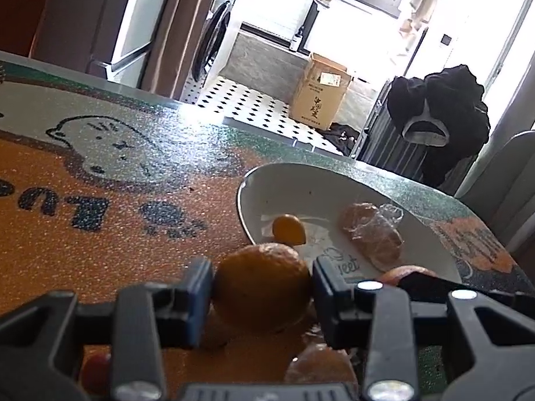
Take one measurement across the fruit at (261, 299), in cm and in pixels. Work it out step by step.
Actual size ≈ 2.9 cm
Edges: (261, 244), (261, 332)
Apparent size = 332 − 244 = 88 px
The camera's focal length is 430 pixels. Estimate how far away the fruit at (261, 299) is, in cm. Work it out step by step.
Distance = focal length × actual size / apparent size = 430 × 2.9 / 88 = 14.2 cm
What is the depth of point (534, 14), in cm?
156.2
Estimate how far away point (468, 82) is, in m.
1.51
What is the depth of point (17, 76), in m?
0.42
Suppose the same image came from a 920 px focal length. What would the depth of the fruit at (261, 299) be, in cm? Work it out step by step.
Distance = focal length × actual size / apparent size = 920 × 2.9 / 88 = 30.3 cm
